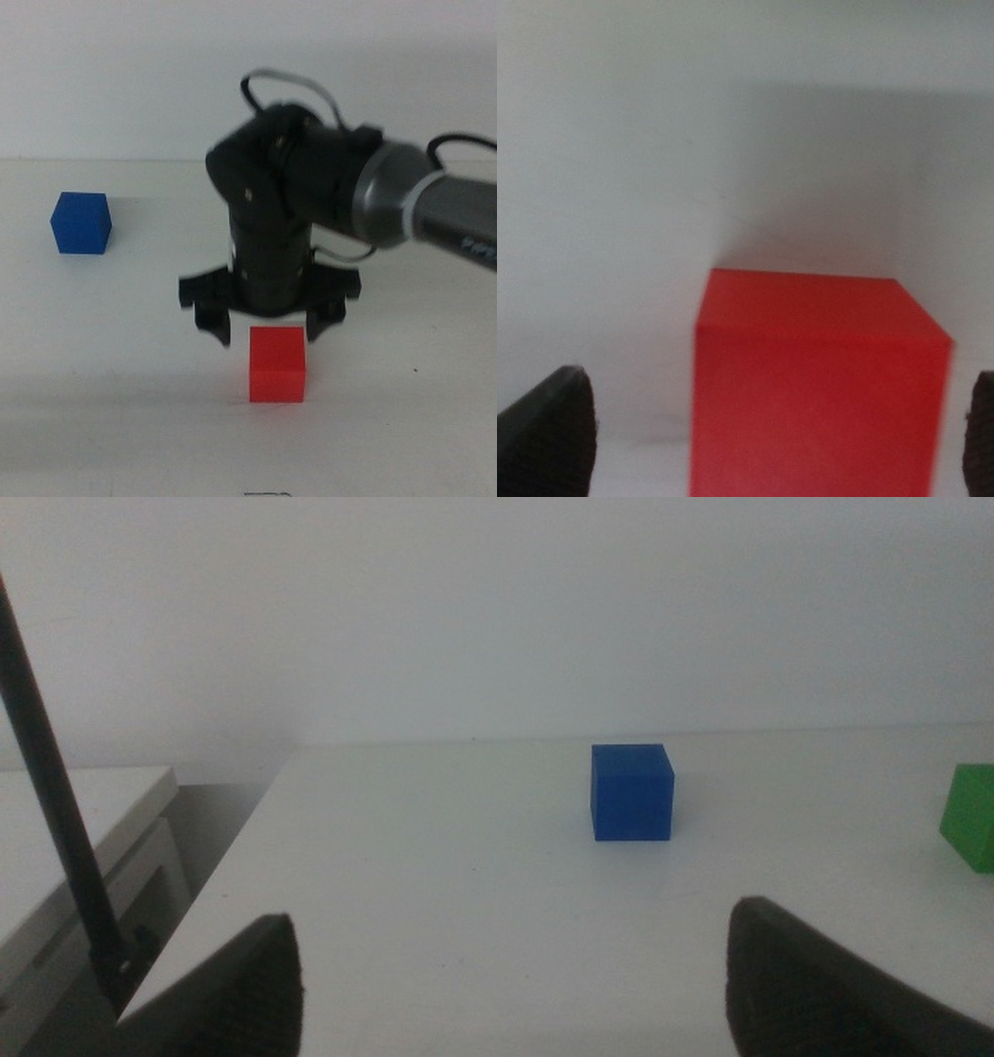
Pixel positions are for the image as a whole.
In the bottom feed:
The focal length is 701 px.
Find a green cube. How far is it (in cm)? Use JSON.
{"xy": [969, 816], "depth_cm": 43.3}
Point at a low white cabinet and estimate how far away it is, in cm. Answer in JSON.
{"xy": [35, 844], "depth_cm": 53.7}
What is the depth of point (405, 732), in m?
0.649
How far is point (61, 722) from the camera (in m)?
0.659
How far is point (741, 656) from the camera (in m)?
0.604
